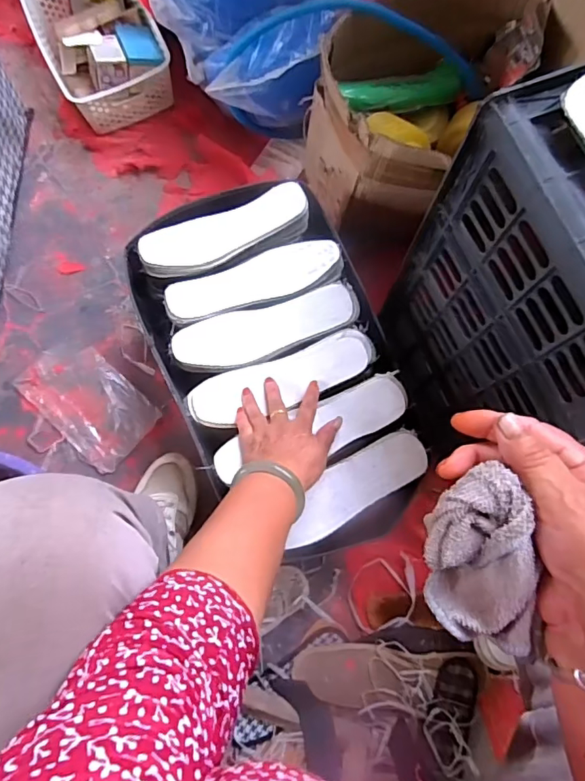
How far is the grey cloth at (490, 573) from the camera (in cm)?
26.8
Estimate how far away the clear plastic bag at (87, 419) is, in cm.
77.6
